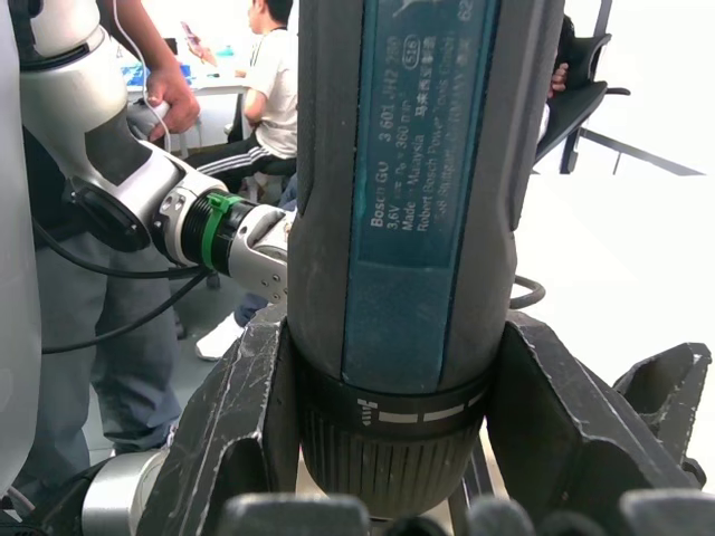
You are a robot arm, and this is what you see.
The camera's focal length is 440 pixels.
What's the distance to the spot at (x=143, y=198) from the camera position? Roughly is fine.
28 cm
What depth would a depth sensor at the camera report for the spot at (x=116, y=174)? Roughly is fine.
27 cm
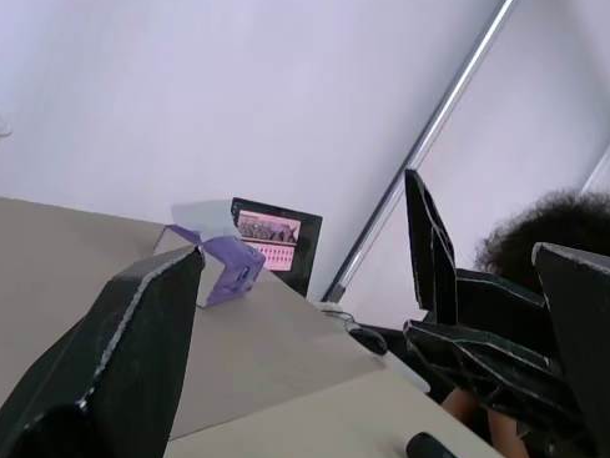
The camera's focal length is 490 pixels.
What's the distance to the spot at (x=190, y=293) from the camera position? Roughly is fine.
10 cm
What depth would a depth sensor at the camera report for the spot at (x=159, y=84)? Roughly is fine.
81 cm
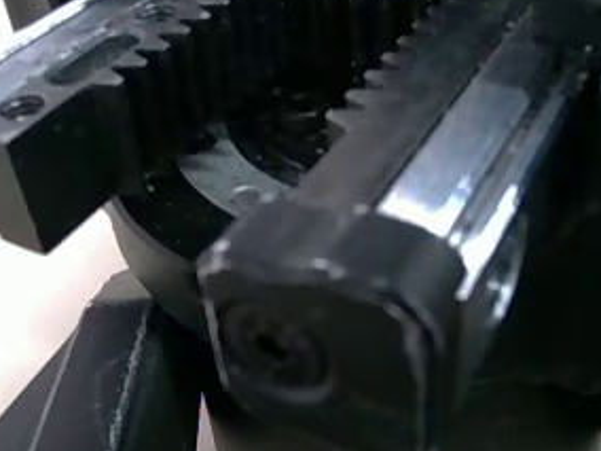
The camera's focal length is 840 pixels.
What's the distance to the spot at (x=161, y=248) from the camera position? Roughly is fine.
7 cm
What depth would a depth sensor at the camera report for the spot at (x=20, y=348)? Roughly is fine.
12 cm
